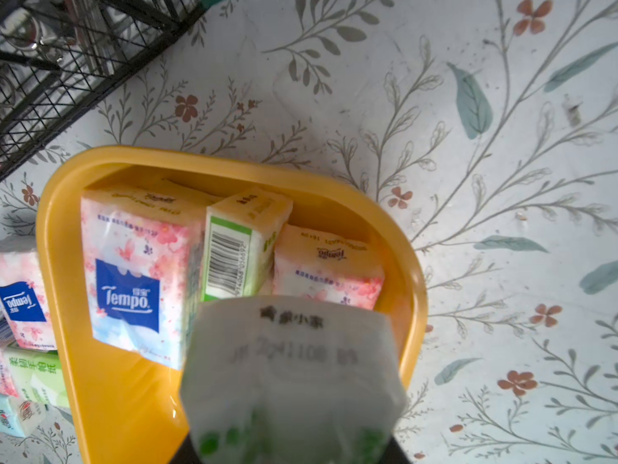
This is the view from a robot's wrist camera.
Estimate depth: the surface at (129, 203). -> Close to 117 millimetres.
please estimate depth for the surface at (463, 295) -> Approximately 175 millimetres.
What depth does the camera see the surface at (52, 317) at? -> Roughly 128 millimetres from the viewpoint.
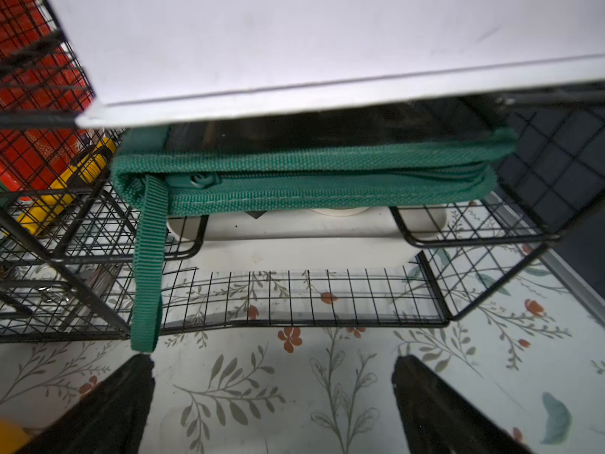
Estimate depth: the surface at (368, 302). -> Close to 198 millimetres.
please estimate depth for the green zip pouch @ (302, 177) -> Approximately 120 millimetres.
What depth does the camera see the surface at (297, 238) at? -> Roughly 159 millimetres from the viewpoint.
